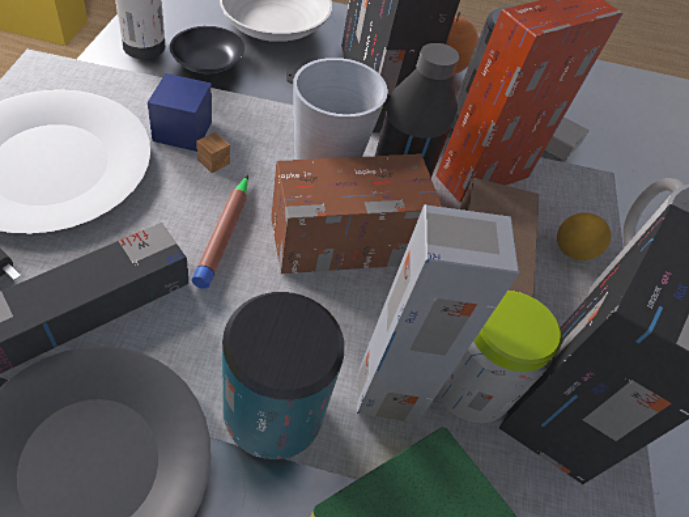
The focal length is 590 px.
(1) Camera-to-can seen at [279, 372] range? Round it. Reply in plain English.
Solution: That's 13 in.
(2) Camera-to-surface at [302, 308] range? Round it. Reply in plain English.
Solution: That's 14 in.
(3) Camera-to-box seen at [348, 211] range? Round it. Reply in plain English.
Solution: That's 19 in.
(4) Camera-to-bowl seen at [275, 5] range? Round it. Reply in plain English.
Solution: That's 30 in.
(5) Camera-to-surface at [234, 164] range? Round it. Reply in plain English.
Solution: That's 23 in.
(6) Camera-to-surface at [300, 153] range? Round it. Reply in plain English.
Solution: That's 21 in.
